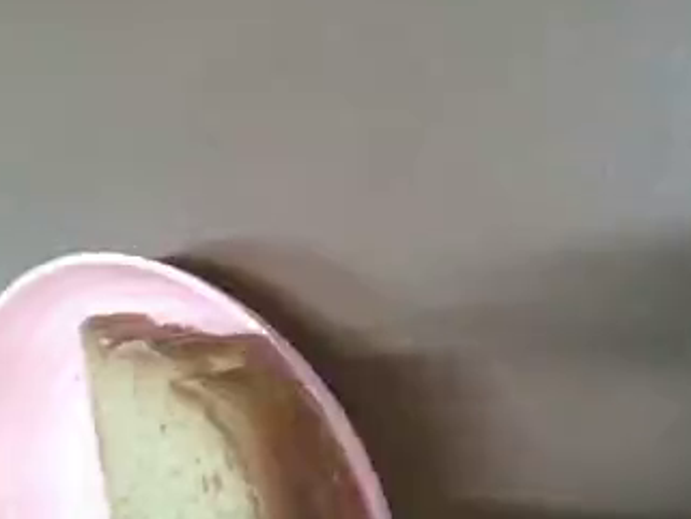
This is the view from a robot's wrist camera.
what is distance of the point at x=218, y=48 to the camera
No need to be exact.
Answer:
26 cm.
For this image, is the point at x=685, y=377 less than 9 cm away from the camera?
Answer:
No
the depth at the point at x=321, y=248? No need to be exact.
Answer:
Approximately 25 cm.
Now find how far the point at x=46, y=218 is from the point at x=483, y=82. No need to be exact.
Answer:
The distance is about 17 cm.
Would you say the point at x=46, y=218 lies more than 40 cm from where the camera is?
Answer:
No
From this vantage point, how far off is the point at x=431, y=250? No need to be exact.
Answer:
It's 23 cm away.
